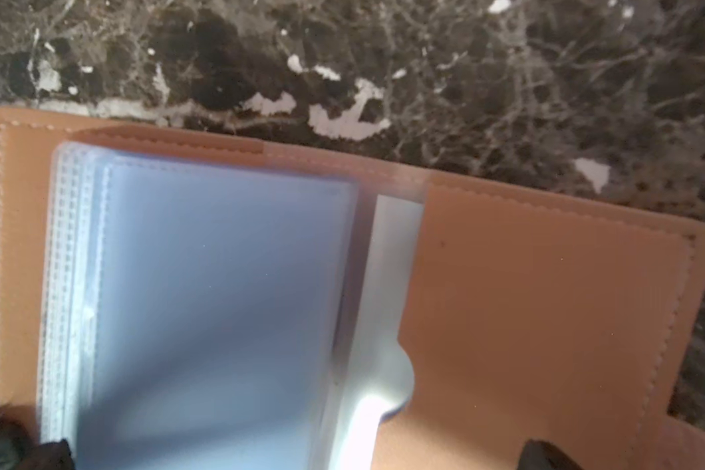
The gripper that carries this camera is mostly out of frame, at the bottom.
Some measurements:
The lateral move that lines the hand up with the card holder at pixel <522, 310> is 0.053 meters to the right.
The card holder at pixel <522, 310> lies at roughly 0.103 meters from the camera.
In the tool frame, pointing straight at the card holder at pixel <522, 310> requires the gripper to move up.
